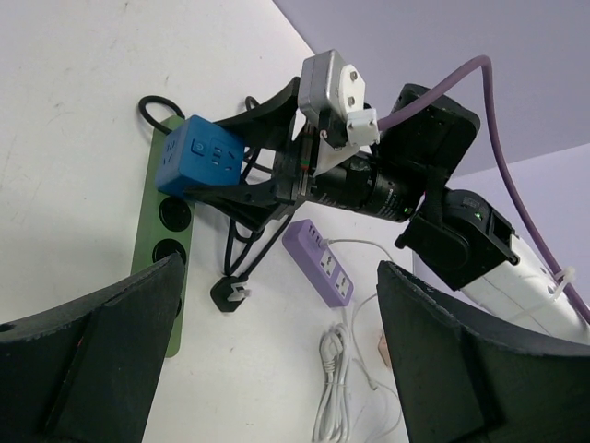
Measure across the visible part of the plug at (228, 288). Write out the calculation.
Actual size: about 3.5 cm
Edge pixels: (220, 280), (242, 302)
Size in the image = sqrt((242 - 220)^2 + (302 - 280)^2) = 31 px
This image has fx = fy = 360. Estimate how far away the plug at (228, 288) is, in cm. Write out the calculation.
Distance = focal length * actual size / size in the image = 360 * 3.5 / 31 = 40.6 cm
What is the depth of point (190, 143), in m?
0.316
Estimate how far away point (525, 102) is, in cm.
76.9
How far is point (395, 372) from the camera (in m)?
0.124
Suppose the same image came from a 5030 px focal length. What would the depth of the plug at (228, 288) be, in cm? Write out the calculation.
Distance = focal length * actual size / size in the image = 5030 * 3.5 / 31 = 567.9 cm
